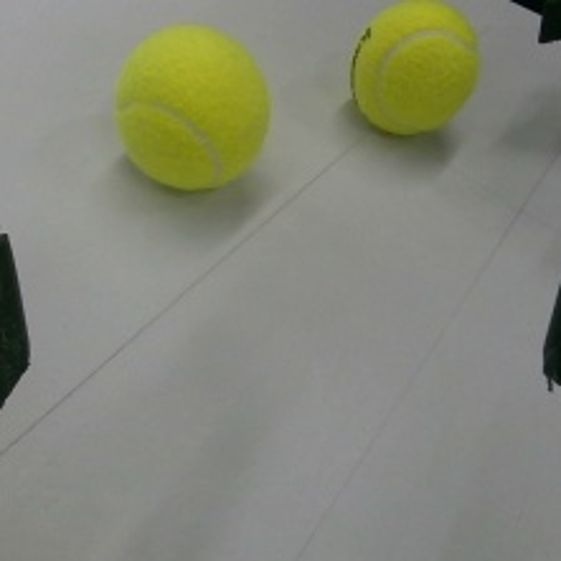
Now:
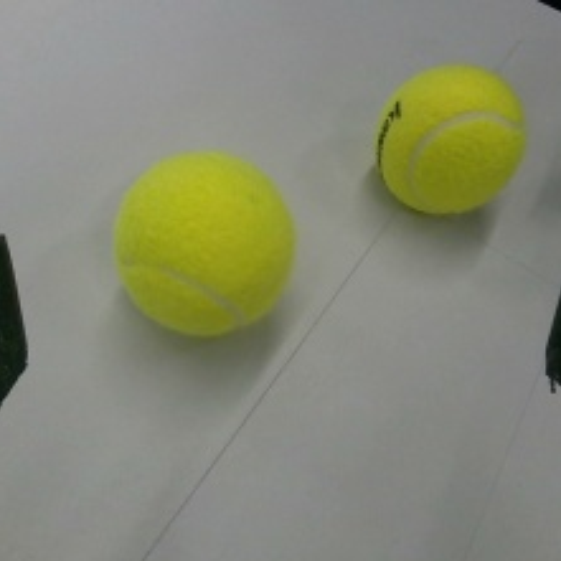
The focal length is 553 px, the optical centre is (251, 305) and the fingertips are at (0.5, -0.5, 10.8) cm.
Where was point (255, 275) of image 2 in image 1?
[231, 117]
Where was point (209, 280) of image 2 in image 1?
[192, 114]
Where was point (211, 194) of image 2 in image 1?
[199, 44]
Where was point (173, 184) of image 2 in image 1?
[168, 37]
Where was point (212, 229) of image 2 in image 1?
[197, 70]
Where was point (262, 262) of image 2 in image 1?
[238, 107]
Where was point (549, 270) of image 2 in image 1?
[504, 191]
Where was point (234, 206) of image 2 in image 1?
[217, 56]
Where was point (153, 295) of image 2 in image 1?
[144, 131]
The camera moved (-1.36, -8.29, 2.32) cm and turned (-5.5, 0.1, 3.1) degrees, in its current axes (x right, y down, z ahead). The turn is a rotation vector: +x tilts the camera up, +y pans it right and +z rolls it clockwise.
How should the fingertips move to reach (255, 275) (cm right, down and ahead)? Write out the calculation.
Match in image 1: (231, 117)
Lens distortion: small
With the camera's turn undone = (231, 117) rotated by (5.5, -0.1, -3.1) degrees = (217, 57)
Shift in y = 57 - 275 = -218 px
Pixels from centre = 57 - 305 = -248 px
Depth = (focal length × move down - pixels from centre × move ahead) / shift = (553 × (-8.29) - (-248) × 2.32) / (-218) = (-4584.37 - (-575.36)) / (-218) = -4009.01 / (-218) = 18.4 cm
Right of the camera = (x - centre x) × depth / focal length = (255 - 251) × 18.4 / 553 = 0.1 cm
Down from the camera = (y - centre y) × depth / focal length = (275 - 305) × 18.4 / 553 = -1.0 cm
Offset = (right, down, depth) - fingertips = (0.1, -1.0, 18.4) - (0.5, -0.5, 10.8) = (-0.4, -0.5, 7.6) cm
Between the fingers? no
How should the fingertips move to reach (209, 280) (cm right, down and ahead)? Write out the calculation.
Match in image 1: (192, 114)
Lens distortion: small
With the camera's turn undone = (192, 114) rotated by (5.5, -0.1, -3.1) degrees = (177, 56)
Shift in y = 56 - 280 = -224 px
Pixels from centre = 56 - 305 = -249 px
Depth = (focal length × move down - pixels from centre × move ahead) / shift = (553 × (-8.29) - (-249) × 2.32) / (-224) = (-4584.37 - (-577.68)) / (-224) = -4006.69 / (-224) = 17.9 cm
Right of the camera = (x - centre x) × depth / focal length = (209 - 251) × 17.9 / 553 = -1.4 cm
Down from the camera = (y - centre y) × depth / focal length = (280 - 305) × 17.9 / 553 = -0.8 cm
Offset = (right, down, depth) - fingertips = (-1.4, -0.8, 17.9) - (0.5, -0.5, 10.8) = (-1.9, -0.3, 7.1) cm
Between the fingers? no
